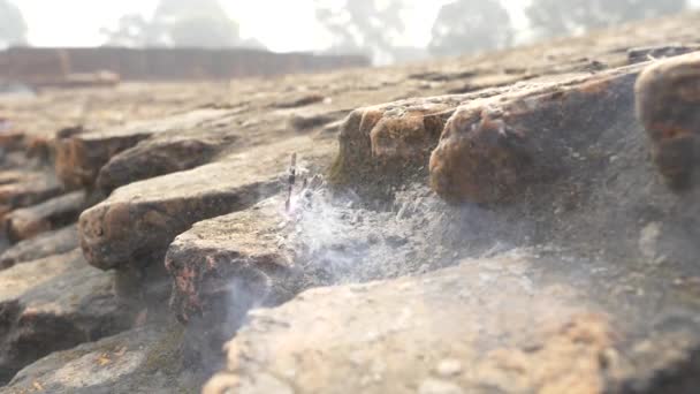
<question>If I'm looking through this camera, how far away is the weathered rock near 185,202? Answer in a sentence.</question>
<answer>The weathered rock near 185,202 appears at a camera distance of 76.8 centimeters.</answer>
